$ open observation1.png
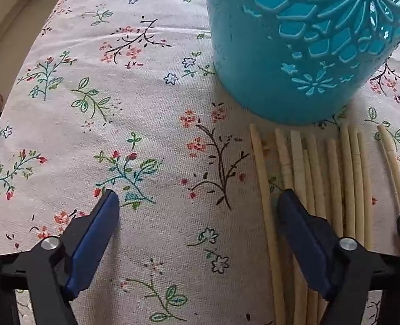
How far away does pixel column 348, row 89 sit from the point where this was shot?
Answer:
about 10.3 cm
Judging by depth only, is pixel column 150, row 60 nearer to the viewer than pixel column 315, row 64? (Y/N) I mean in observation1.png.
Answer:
N
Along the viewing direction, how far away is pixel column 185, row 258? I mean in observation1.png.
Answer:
about 11.5 cm
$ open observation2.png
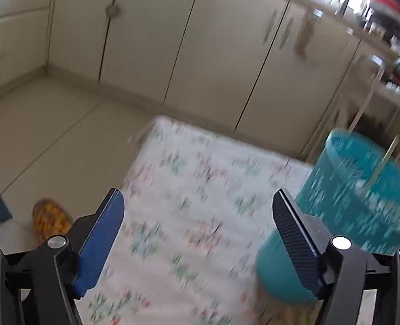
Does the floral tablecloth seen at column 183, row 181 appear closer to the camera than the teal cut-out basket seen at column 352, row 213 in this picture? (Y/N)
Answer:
N
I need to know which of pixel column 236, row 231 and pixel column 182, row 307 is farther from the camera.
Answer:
pixel column 236, row 231
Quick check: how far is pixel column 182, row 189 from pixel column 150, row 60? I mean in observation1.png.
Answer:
about 9.4 cm
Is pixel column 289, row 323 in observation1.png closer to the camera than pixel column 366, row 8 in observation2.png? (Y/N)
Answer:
Y
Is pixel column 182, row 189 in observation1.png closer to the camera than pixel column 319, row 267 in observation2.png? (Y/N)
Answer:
N
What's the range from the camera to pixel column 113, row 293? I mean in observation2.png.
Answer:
about 19.0 cm
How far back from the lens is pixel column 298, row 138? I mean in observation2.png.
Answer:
about 114.7 cm
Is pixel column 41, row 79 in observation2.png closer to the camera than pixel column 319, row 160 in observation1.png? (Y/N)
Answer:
N
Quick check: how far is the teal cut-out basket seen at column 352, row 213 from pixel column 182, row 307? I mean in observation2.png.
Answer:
about 16.5 cm
